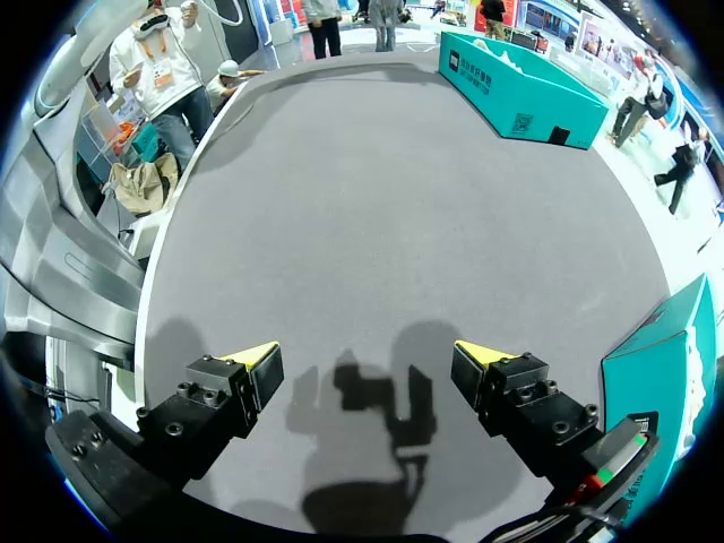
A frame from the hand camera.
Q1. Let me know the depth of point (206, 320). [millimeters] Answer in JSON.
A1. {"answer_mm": 235}

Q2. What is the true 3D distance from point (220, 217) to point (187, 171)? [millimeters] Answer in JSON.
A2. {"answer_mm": 232}

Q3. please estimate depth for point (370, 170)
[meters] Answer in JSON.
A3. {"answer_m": 0.319}

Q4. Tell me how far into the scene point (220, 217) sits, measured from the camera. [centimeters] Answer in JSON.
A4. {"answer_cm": 30.6}

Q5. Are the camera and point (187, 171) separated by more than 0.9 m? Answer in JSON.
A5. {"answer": false}

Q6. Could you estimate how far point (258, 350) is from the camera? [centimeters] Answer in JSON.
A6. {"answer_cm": 9.5}

